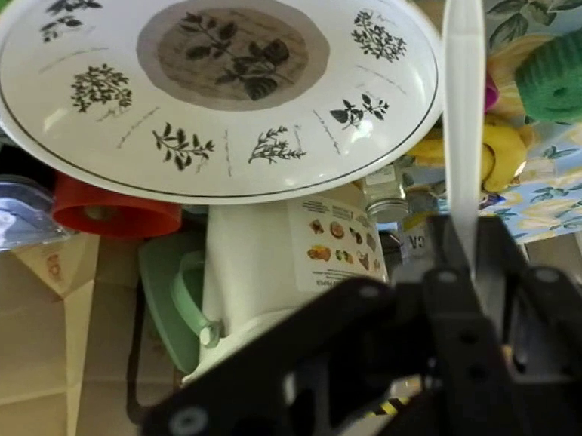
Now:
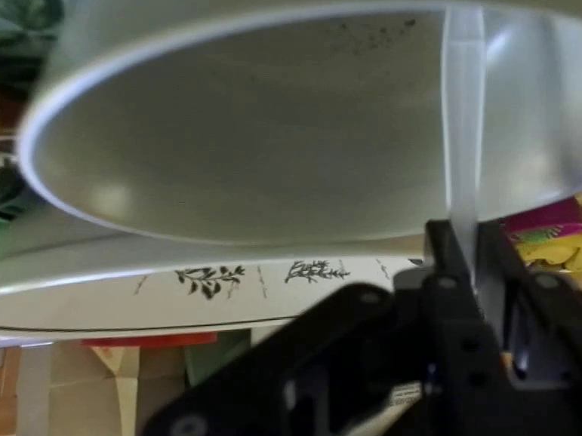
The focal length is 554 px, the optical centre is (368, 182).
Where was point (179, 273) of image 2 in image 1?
[157, 137]
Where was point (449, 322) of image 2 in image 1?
on the gripper
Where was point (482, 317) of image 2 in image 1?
on the gripper
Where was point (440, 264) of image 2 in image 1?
on the gripper
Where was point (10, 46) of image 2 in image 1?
out of view
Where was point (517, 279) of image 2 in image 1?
on the gripper
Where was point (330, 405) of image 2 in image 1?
on the gripper
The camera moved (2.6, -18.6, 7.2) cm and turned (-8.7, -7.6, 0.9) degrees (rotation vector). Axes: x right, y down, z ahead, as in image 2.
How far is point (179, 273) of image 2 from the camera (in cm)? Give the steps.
Same point in image 1: (157, 137)
Lens distortion: small
With the camera's turn undone = (157, 137) rotated by (8.7, 7.6, -0.9) degrees = (233, 57)
Disparity in y = 57 - 273 = -216 px
Pixels from centre = 57 - 182 = -125 px
Depth = (focal length · move down - pixels from centre · move ahead) / disparity = (554 · (-18.6) - (-125) · 7.2) / (-216) = (-10304.4 - (-900)) / (-216) = -9404.4 / (-216) = 43.5 cm
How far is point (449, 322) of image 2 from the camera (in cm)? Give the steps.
Same point in image 1: it moves with the camera, so can't triangulate
Estimated depth ≈ 10.1 cm
